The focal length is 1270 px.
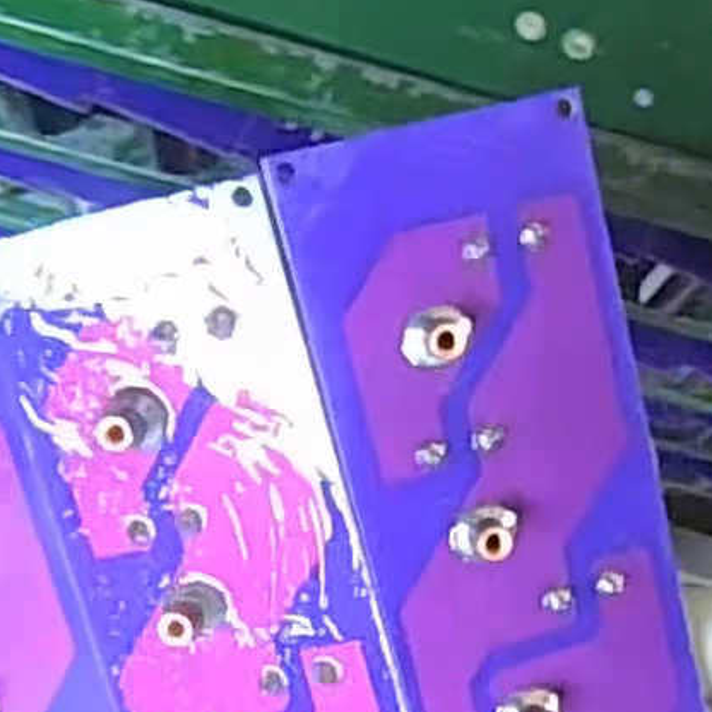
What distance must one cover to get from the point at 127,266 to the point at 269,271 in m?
0.02

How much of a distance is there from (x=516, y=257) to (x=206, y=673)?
9.3 centimetres

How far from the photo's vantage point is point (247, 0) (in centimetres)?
44.1

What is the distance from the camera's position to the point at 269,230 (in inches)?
8.42

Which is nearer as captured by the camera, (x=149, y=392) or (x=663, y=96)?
(x=149, y=392)

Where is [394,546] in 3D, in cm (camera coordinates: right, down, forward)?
(0.7, 3.3, 21.9)

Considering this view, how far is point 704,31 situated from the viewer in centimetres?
44.9

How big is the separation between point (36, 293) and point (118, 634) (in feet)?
0.20

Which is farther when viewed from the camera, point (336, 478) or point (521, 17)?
point (521, 17)

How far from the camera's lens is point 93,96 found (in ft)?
1.61

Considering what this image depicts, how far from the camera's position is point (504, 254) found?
218mm

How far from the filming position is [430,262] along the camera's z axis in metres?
0.22

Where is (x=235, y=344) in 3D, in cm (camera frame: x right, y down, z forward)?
(-2.0, -0.2, 21.8)

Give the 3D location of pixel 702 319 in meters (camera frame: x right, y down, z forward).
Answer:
(0.152, -0.016, 0.549)

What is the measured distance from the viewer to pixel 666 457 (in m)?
0.86

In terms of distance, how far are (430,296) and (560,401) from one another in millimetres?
29

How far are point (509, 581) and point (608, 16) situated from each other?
28.2 centimetres

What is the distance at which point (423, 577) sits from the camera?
0.723 ft

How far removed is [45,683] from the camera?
0.24 metres

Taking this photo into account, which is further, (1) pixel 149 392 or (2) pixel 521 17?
(2) pixel 521 17

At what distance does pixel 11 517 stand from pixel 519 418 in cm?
9.4
